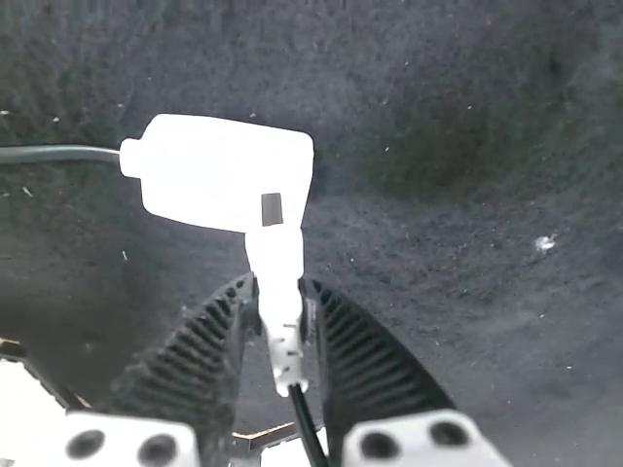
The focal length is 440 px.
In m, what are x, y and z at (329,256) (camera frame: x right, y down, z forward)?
(0.009, 0.011, 0.170)

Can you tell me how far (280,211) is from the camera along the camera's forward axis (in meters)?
0.127

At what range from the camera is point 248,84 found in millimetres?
125

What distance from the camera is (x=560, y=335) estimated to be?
0.656 ft

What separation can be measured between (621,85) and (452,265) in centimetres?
7.9

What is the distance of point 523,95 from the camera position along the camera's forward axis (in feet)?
0.410

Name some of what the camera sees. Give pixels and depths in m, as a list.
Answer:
- white outlet socket [226, 173]: 0.130 m
- small white two-prong plug [279, 283]: 0.125 m

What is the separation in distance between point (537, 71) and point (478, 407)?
191 millimetres

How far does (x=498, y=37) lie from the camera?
0.115 meters

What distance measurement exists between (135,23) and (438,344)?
0.178 metres

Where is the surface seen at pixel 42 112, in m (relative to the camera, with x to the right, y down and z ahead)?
(-0.078, -0.034, 0.132)

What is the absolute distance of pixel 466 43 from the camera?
116 millimetres

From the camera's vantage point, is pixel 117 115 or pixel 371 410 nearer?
pixel 371 410

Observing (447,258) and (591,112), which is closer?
(591,112)

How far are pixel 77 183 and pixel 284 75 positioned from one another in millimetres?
81

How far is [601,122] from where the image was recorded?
5.10 inches

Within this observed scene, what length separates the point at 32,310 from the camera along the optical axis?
0.641 feet

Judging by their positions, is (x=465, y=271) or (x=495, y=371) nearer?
(x=465, y=271)
